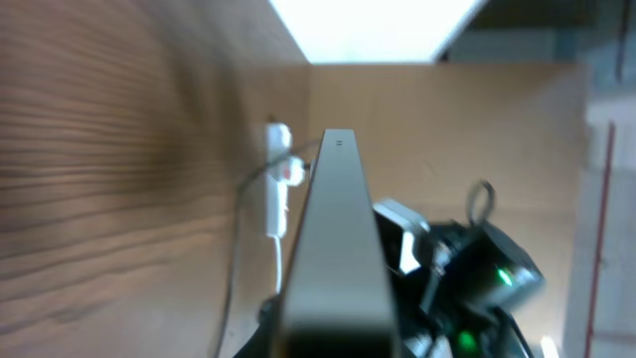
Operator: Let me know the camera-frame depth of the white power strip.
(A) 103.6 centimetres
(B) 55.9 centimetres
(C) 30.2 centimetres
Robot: (B)
